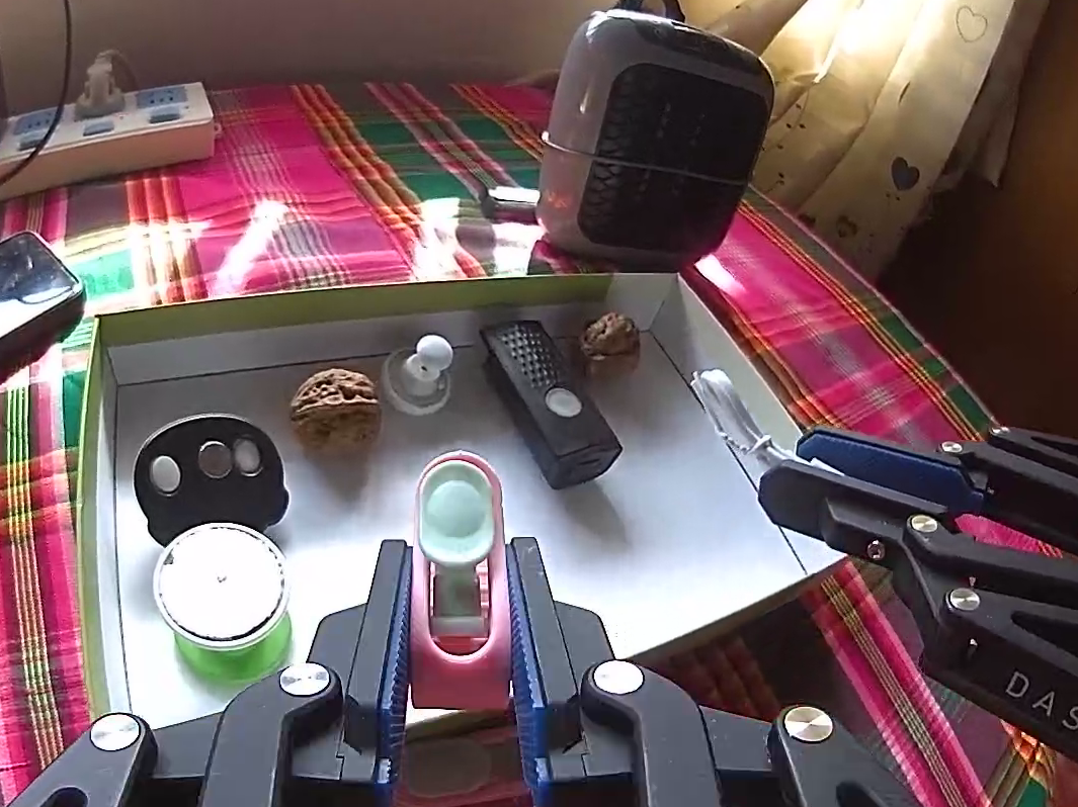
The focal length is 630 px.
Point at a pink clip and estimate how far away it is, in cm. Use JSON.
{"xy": [458, 667], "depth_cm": 10.2}
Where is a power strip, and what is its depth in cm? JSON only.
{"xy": [165, 124], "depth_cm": 30.8}
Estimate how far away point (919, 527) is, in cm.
11.1
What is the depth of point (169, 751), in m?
0.067
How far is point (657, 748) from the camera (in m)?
0.064
